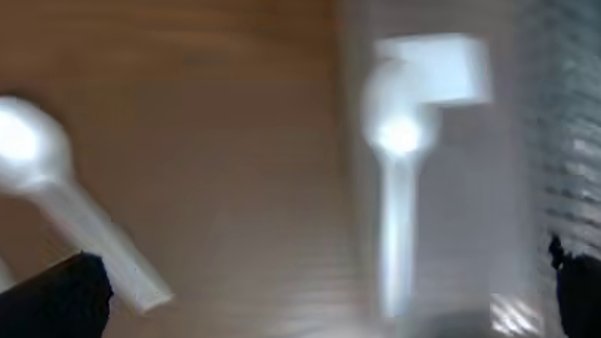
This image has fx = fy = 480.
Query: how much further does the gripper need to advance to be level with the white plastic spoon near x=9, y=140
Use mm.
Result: About 191 mm.
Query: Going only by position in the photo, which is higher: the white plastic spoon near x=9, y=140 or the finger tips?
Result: The white plastic spoon near x=9, y=140.
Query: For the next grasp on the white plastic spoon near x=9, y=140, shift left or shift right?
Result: Left!
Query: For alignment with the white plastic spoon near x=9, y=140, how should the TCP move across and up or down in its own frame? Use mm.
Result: Left: 202 mm, down: 77 mm.
